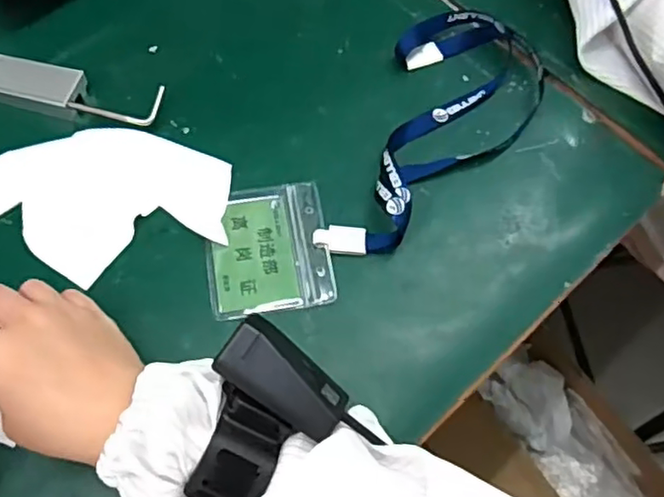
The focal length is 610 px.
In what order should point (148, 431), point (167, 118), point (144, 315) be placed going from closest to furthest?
1. point (148, 431)
2. point (144, 315)
3. point (167, 118)

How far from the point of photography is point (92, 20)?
53.6 cm

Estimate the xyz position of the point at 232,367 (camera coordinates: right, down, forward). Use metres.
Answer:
(-0.050, 0.060, 0.310)

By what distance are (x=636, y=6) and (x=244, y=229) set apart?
371mm

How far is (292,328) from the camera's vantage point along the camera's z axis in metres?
0.418

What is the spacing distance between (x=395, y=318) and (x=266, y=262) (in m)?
0.099

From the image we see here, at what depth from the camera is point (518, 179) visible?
48.0cm

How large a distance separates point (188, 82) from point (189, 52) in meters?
0.034

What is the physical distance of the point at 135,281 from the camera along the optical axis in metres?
0.423

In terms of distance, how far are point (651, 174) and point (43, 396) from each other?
454 millimetres

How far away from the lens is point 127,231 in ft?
1.434

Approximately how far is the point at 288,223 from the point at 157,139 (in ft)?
0.405

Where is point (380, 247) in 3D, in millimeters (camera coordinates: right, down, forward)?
(35, -1, 434)

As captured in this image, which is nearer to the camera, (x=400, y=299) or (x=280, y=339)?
(x=280, y=339)

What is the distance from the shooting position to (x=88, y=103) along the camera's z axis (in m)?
0.488

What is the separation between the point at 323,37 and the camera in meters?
0.532

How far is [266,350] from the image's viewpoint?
1.017 feet

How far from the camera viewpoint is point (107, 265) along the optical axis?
427 mm

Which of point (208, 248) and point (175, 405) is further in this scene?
point (208, 248)

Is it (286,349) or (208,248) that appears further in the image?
(208,248)

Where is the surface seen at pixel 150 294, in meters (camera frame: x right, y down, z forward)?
(-0.125, 0.031, 0.420)

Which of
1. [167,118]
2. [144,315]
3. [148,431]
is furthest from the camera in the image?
[167,118]

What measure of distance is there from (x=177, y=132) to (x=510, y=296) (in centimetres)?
28.0
